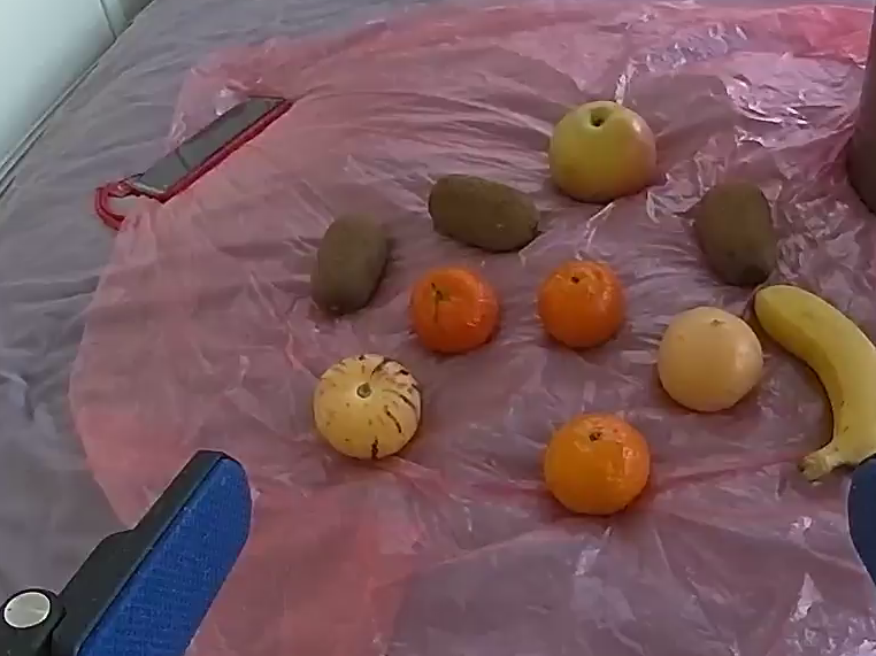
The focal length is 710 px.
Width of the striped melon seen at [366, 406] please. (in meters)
0.053
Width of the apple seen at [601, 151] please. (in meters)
0.070
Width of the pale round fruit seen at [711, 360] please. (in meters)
0.052
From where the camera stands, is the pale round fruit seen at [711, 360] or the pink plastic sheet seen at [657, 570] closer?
pink plastic sheet
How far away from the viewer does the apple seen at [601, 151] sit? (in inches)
17.4
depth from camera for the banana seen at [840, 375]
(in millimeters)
312
